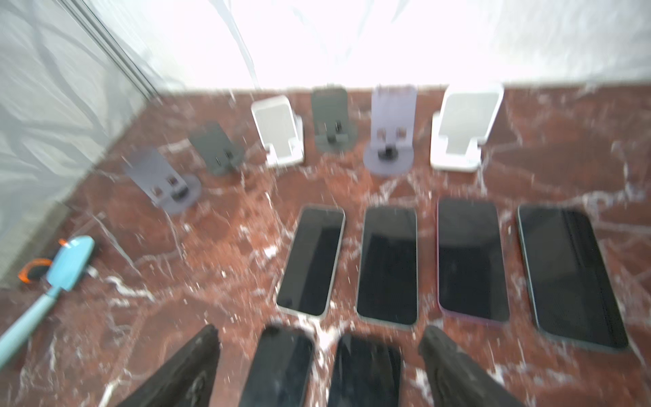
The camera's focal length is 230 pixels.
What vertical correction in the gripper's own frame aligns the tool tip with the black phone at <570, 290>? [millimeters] down 99 mm
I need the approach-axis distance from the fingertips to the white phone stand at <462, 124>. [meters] ~0.267 m
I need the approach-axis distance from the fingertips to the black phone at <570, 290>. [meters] ~0.116 m
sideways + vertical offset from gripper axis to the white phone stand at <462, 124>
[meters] right 0.206 m / up 0.038 m
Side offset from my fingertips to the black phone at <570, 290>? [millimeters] right 274 mm
